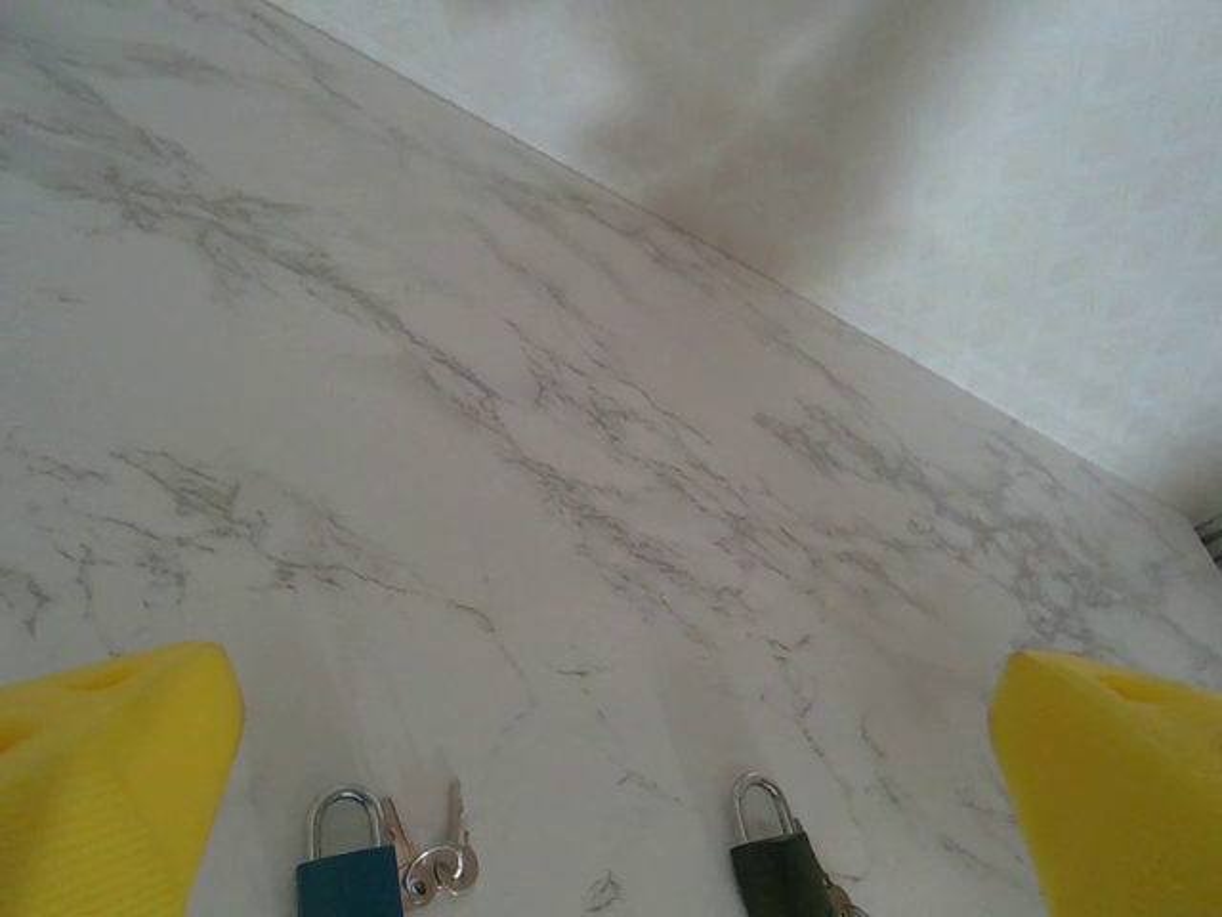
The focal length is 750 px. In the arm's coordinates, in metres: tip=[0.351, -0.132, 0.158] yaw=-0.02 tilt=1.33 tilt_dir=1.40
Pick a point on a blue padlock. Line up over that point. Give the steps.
Blue padlock: at (354, 883)
Where the gripper would land: (329, 911)
Offset right in the picture ≈ 0.004 m
Offset up in the picture ≈ 0.007 m
Picture right, in the arm's axes = (cos(yaw), sin(yaw)) = (cos(-0.02), sin(-0.02)) = (1.000, -0.020)
Picture up, in the arm's axes = (-sin(yaw), cos(yaw)) = (0.020, 1.000)
Move = offset right × picture right + offset up × picture up = 0.004 × (1.000, -0.020) + 0.007 × (0.020, 1.000) = (0.004, 0.007) m
Target = tip + move = (0.351, -0.132) + (0.004, 0.007) = (0.355, -0.125) m
Distance to move = √(0.004² + 0.007²) = 0.008 m
Already lined up (within 0.02 m)? 0.008 < 0.02, so yes
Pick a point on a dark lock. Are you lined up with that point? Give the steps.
Dark lock: at (783, 879)
Where the gripper would land: (329, 911)
Offset right in the picture ≈ 0.144 m
Offset up in the picture ≈ 0.026 m
Picture right, in the arm's axes = (cos(yaw), sin(yaw)) = (cos(-0.02), sin(-0.02)) = (1.000, -0.020)
Picture up, in the arm's axes = (-sin(yaw), cos(yaw)) = (0.020, 1.000)
Move = offset right × picture right + offset up × picture up = 0.144 × (1.000, -0.020) + 0.026 × (0.020, 1.000) = (0.145, 0.023) m
Target = tip + move = (0.351, -0.132) + (0.145, 0.023) = (0.496, -0.109) m
Distance to move = √(0.145² + 0.023²) = 0.147 m
Lined up (within 0.02 m)? 0.147 ≥ 0.02, so no
